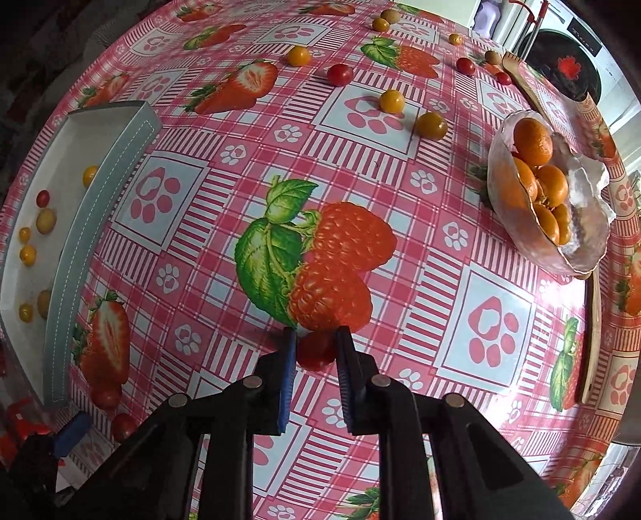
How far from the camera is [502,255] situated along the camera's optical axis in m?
0.13

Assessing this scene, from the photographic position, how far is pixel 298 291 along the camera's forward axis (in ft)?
0.44

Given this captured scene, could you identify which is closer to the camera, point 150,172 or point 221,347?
point 221,347

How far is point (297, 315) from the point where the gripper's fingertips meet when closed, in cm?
1.7

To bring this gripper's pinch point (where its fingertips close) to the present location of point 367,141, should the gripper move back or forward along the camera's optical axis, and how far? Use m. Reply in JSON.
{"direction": "forward", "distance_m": 0.020}

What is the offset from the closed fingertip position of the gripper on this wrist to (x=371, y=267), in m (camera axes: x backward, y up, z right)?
(-0.005, 0.040, 0.031)

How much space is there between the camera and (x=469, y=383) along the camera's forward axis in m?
0.12

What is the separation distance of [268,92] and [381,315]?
0.19 m

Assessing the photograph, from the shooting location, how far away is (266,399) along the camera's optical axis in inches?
2.95

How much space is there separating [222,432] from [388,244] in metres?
0.12

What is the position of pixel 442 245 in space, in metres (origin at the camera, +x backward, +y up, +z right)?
(-0.135, 0.017, 0.078)

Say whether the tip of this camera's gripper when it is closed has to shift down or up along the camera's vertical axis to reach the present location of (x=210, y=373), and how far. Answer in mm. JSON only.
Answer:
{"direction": "down", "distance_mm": 22}

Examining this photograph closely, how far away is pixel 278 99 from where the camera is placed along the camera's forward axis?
6.30 inches

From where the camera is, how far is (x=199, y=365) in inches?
5.00

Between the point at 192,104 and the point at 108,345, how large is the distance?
0.703ft

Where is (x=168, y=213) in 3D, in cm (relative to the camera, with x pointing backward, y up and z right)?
(-14.5, 4.1, -10.0)

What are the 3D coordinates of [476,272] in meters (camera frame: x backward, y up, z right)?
(-0.132, 0.000, 0.103)

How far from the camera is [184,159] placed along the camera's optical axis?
0.499 feet

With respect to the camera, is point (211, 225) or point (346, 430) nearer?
point (346, 430)

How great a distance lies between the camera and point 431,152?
148 millimetres

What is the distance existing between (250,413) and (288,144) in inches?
6.14

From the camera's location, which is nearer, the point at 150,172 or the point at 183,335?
the point at 183,335

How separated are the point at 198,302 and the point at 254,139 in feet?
0.38

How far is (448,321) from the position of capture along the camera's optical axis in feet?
0.42
